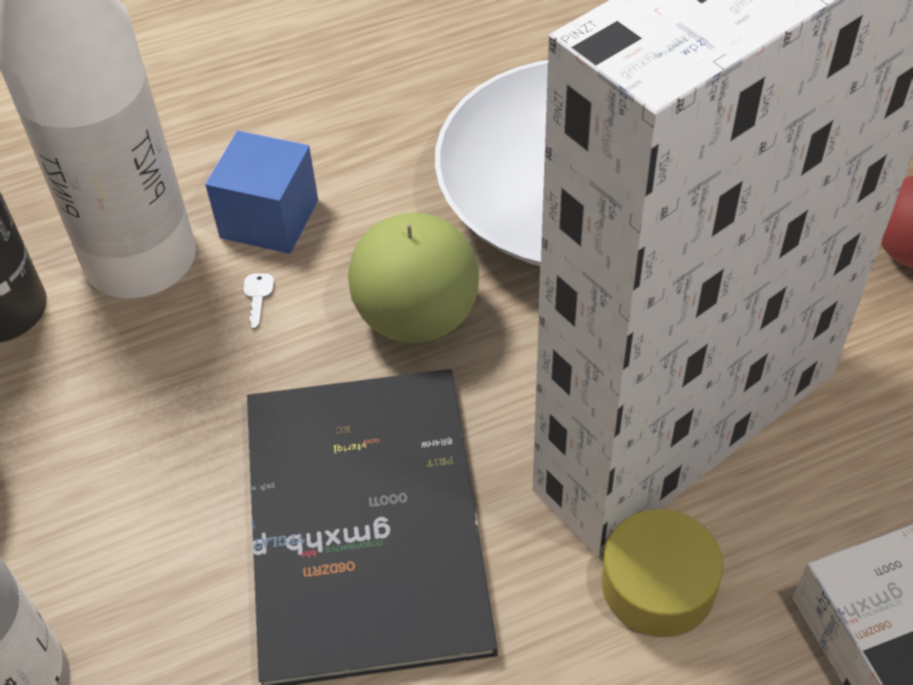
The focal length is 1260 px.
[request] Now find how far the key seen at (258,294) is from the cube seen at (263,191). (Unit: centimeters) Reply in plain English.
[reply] The cube seen at (263,191) and the key seen at (258,294) are 6.7 centimetres apart.
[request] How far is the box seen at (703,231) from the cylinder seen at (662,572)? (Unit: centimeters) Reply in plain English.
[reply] The real-world distance between the box seen at (703,231) and the cylinder seen at (662,572) is approximately 21.7 centimetres.
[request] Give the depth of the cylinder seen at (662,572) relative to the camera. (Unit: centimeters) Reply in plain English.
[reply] The depth at the cylinder seen at (662,572) is 66.0 centimetres.
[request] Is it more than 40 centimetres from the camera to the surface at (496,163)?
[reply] yes
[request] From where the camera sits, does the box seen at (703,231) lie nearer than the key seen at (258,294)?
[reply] yes
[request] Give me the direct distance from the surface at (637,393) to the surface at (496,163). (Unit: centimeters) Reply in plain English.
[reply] The estimated distance from the surface at (496,163) to the surface at (637,393) is 32.7 centimetres.
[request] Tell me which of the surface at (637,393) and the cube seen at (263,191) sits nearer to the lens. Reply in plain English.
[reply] Comparing how far the surface at (637,393) and the cube seen at (263,191) are from the camera, the nearer is the surface at (637,393).
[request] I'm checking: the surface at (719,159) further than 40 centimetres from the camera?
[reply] yes
